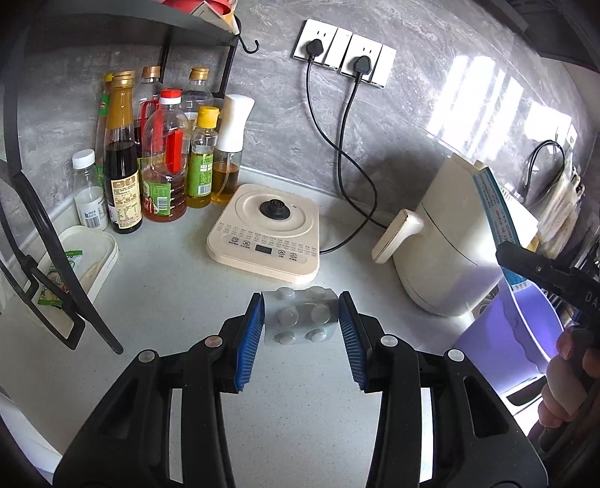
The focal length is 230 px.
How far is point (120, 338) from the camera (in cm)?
18.9
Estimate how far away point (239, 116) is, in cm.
34.4
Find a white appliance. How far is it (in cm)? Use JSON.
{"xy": [265, 232], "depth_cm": 36.8}
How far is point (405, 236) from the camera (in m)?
0.363
